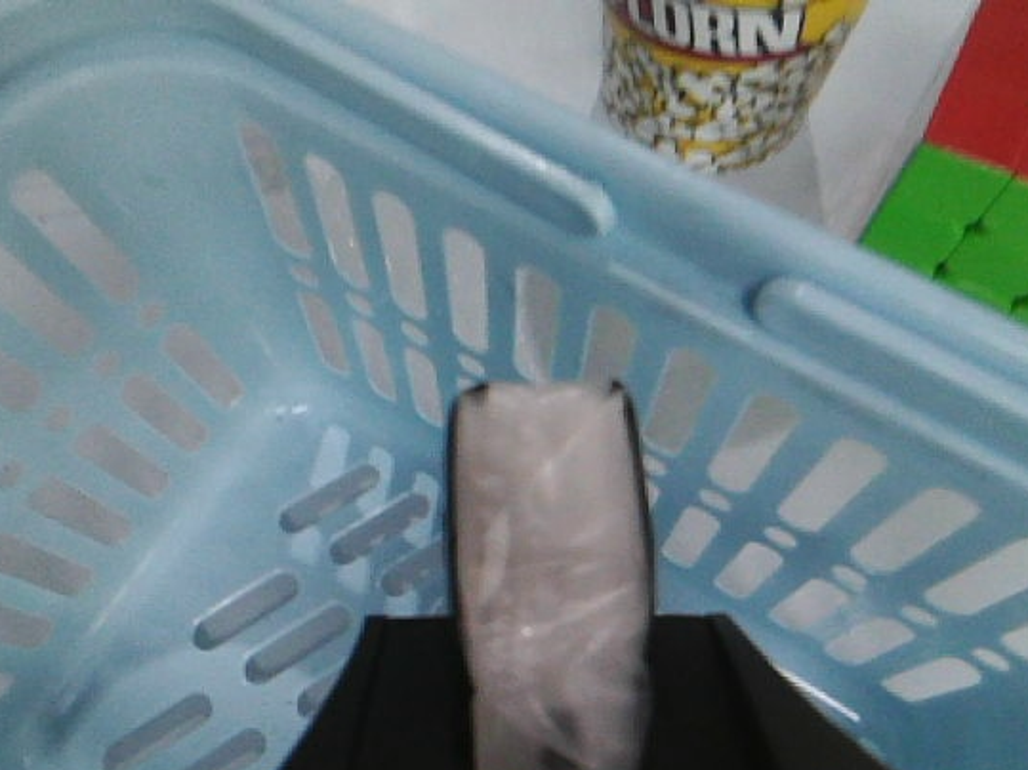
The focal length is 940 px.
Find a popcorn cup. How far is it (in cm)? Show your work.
Location: (712, 84)
Edges: (603, 85), (821, 85)
Apparent size = 821 - 603 = 218 px
True size ~ 8.3 cm
Distance = focal length * true size / apparent size = 940 * 8.3 / 218 = 35.8 cm
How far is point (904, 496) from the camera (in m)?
0.197
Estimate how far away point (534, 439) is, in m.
0.110
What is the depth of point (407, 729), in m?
0.095
